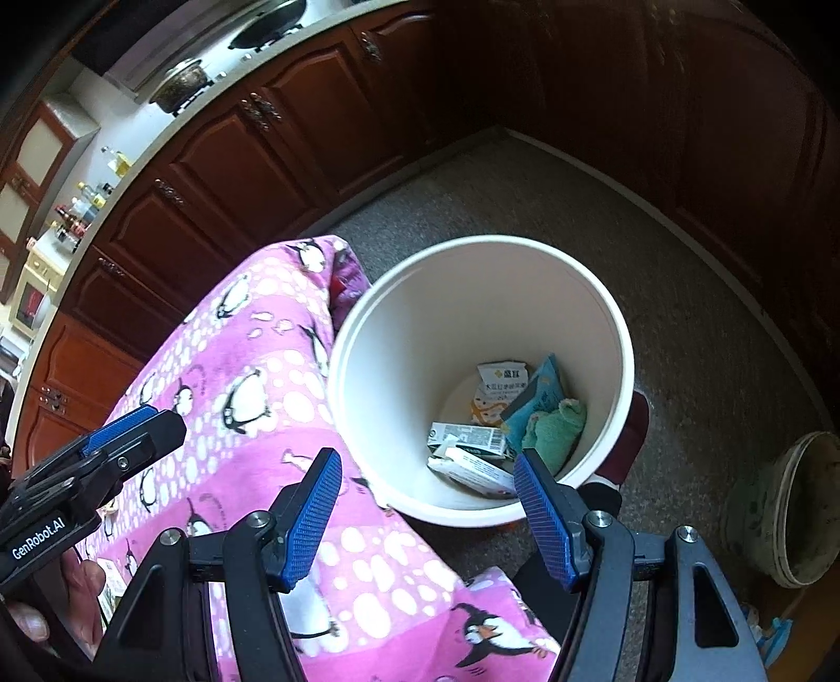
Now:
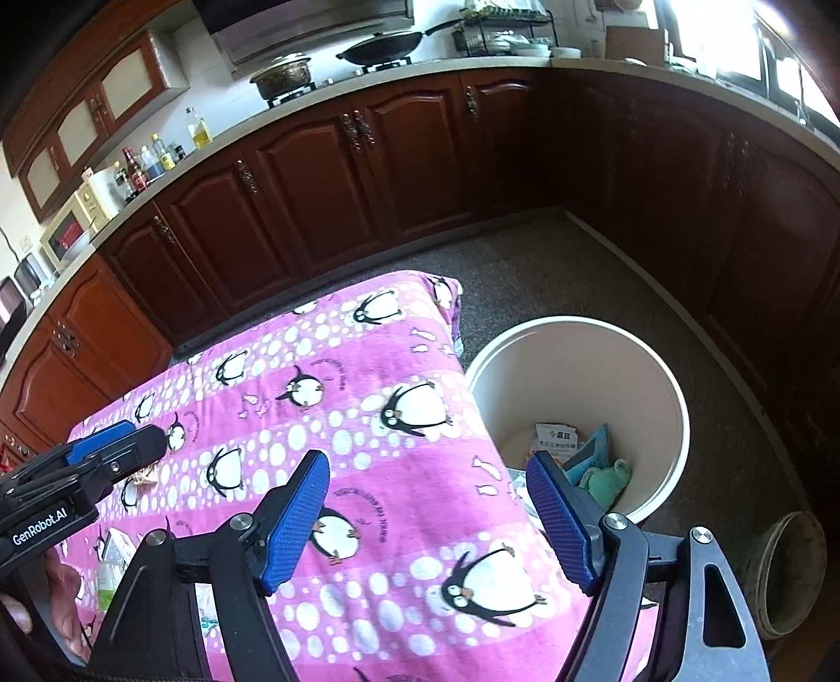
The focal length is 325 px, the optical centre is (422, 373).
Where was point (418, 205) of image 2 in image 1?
[345, 162]
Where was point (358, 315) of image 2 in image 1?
[219, 311]
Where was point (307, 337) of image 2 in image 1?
[187, 346]
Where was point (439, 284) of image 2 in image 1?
[307, 248]
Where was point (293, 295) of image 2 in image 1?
hidden
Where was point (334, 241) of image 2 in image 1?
[272, 222]
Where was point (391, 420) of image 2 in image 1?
[228, 419]
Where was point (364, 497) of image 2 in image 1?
[214, 501]
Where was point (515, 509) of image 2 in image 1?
hidden
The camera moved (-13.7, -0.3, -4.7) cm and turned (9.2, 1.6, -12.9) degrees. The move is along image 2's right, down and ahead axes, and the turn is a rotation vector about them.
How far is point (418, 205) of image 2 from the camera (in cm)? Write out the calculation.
Match in image 1: (345, 162)
Lens distortion: too large to triangulate
Estimated depth ≈ 116.3 cm
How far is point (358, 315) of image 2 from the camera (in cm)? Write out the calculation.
Match in image 1: (219, 311)
Lens distortion: too large to triangulate
Estimated depth ≈ 34.0 cm
